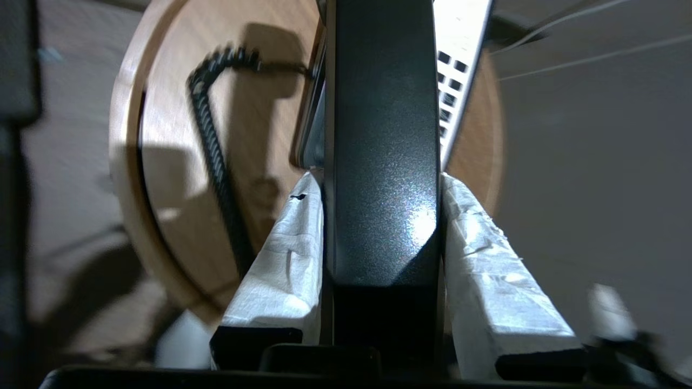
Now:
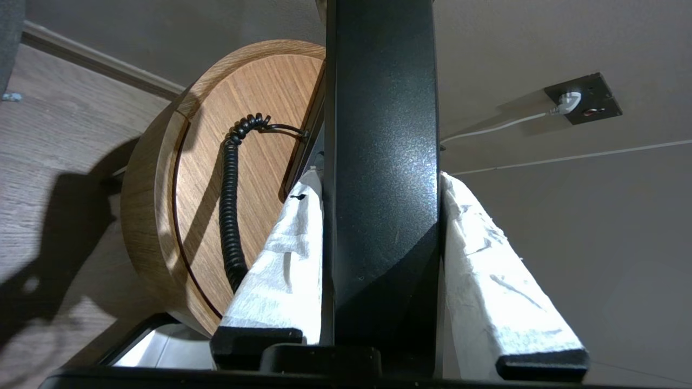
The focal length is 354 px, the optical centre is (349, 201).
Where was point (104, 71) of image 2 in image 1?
[114, 6]
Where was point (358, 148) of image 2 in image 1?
moved
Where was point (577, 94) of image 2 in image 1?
out of view
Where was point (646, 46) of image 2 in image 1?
out of view
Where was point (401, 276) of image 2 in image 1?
moved
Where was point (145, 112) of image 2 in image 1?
hidden
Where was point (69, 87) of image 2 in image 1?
[85, 34]
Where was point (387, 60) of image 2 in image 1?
moved
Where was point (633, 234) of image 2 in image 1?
out of view
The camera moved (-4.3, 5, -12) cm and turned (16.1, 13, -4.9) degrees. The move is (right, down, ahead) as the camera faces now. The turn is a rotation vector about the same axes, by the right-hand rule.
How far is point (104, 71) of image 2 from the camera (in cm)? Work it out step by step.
Match in image 1: (114, 6)
Lens distortion: small
With the camera's turn undone = (114, 6) rotated by (-16.1, -13, 4.9) degrees = (33, 75)
Shift in x = 33 − 104 = -71 px
Pixels from centre = 33 − 349 = -316 px
Depth = (focal length × move right − pixels from centre × move ahead) / shift = (354 × (-4.3) − (-316) × (-12)) / (-71) = (-1522.2 − 3792) / (-71) = -5314.2 / (-71) = 74.8 cm
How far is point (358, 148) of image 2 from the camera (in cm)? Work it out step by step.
Match in image 1: it moved, so can't triangulate
Estimated depth ≈ 9.7 cm
